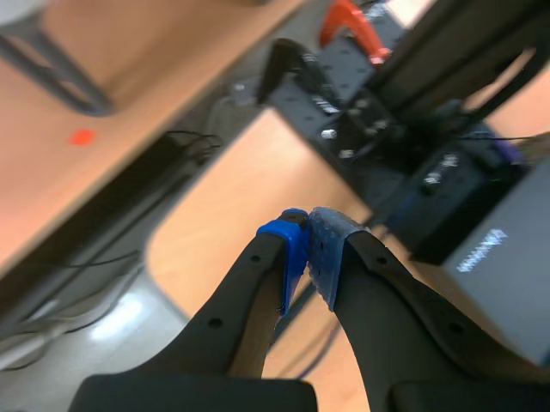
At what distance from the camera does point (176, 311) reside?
1.241ft

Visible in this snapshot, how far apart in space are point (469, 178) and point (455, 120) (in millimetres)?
142

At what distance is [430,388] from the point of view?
0.046 m

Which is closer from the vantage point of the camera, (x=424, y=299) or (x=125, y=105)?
(x=424, y=299)

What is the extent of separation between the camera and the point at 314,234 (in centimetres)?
12.6

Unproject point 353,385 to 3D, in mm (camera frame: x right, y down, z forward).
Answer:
(89, 205, 396)

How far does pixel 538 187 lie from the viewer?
348 mm

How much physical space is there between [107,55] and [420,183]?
0.389 m

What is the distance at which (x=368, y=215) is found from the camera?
40.9 cm

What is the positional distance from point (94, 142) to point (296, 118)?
0.772 feet

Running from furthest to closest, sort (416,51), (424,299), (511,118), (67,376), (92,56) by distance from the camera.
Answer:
(67,376) → (511,118) → (92,56) → (416,51) → (424,299)

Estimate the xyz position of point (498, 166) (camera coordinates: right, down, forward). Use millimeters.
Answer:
(273, -57, 415)

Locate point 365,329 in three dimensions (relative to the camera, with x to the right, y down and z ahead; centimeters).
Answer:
(2.4, 3.2, 9.3)

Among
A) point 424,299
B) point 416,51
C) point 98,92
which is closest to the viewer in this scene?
point 424,299

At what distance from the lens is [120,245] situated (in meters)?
0.628

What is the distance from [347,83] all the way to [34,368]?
1.205m

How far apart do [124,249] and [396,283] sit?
2.153 feet

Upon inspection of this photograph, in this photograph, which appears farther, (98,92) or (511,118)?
(511,118)

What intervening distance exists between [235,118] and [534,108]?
89.7 centimetres

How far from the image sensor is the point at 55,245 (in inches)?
20.60

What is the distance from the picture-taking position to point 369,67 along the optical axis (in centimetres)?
40.8

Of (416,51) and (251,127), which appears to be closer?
(416,51)

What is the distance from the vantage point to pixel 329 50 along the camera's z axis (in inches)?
15.95
